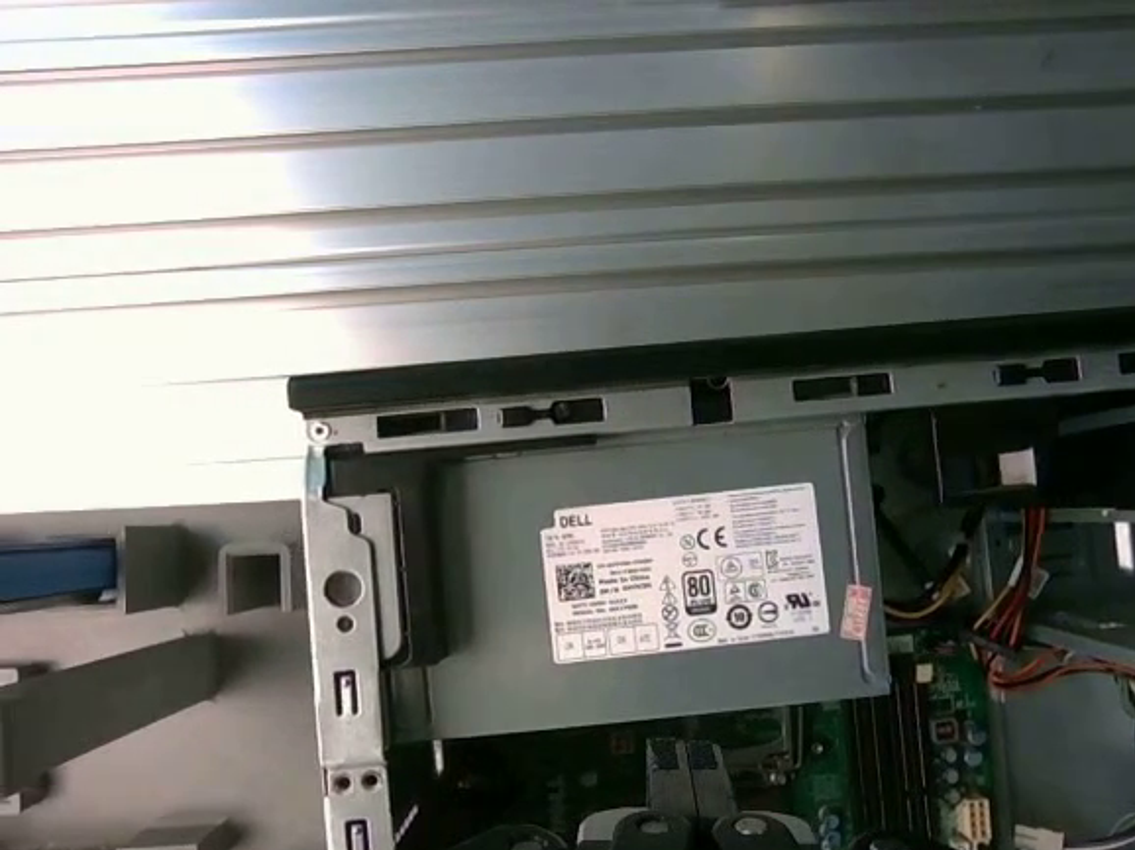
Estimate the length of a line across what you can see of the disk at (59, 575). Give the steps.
True size: about 2.2 cm
Edges: (58, 543), (60, 600)
Apparent size = sqrt((60 - 58)^2 + (600 - 543)^2) = 57 px
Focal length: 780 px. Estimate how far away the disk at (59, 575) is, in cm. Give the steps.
Depth = focal length * true size / apparent size = 780 * 2.2 / 57 = 30.1 cm
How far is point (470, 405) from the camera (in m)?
0.207
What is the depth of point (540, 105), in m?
0.380
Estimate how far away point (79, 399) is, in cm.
37.1
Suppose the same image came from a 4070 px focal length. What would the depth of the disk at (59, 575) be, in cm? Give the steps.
Depth = focal length * true size / apparent size = 4070 * 2.2 / 57 = 157.1 cm
